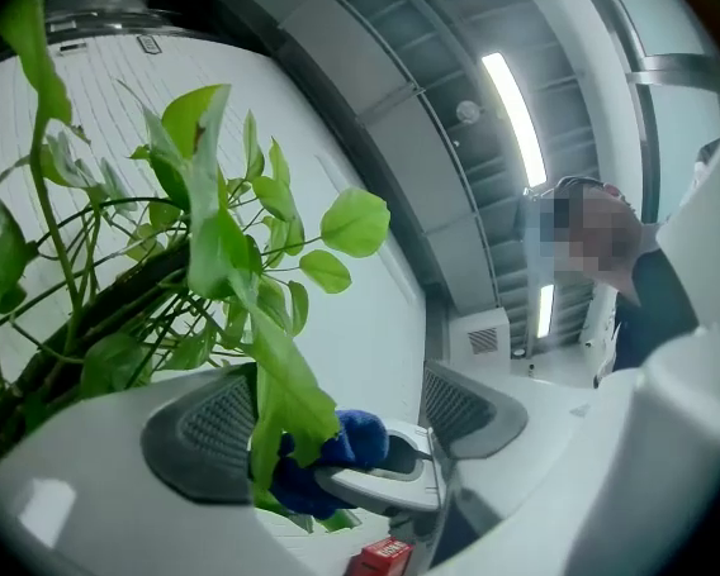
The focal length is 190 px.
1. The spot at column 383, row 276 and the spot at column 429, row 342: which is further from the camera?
The spot at column 429, row 342.
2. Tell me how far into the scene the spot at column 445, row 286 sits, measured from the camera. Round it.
About 2.5 meters.
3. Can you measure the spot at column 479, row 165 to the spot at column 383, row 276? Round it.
About 1.6 meters.
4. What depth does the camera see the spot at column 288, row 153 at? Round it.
About 1.0 meters.
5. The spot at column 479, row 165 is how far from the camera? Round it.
About 1.6 meters.
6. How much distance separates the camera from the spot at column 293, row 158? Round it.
About 1.0 meters.
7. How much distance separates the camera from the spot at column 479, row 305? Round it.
About 2.4 meters.
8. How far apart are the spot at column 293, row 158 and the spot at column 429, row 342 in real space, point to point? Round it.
About 2.3 meters.
